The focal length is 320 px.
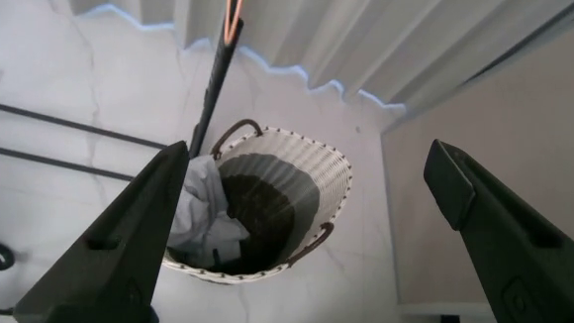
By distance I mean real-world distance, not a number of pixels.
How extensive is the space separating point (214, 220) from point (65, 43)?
2.886ft

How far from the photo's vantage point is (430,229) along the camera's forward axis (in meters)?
1.204

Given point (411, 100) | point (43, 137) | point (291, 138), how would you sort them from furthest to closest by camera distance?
1. point (411, 100)
2. point (43, 137)
3. point (291, 138)

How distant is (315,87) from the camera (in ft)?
4.959

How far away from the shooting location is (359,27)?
46.35 inches

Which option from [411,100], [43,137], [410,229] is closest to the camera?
[43,137]

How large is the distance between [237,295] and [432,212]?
0.780 m

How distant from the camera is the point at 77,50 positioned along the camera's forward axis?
1170 mm

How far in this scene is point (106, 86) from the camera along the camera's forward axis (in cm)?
115.9

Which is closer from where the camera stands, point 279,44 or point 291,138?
point 291,138

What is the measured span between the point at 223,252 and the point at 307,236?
34.2 cm

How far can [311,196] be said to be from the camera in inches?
39.38

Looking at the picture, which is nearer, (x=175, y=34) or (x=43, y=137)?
(x=43, y=137)

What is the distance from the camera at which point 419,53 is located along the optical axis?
4.305 ft

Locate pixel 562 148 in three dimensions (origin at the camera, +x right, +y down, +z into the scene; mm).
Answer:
(775, -37, 886)

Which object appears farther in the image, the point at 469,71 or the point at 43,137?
the point at 469,71

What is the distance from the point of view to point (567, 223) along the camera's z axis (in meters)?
0.832

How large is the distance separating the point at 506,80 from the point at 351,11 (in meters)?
0.583

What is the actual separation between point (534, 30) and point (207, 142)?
133.0 cm

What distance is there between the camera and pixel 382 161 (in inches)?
59.69

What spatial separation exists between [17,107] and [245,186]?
0.798 metres

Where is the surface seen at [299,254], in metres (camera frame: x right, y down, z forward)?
(0.026, 0.194, 0.667)

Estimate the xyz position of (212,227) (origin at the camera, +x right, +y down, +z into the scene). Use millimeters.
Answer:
(-243, 214, 1036)
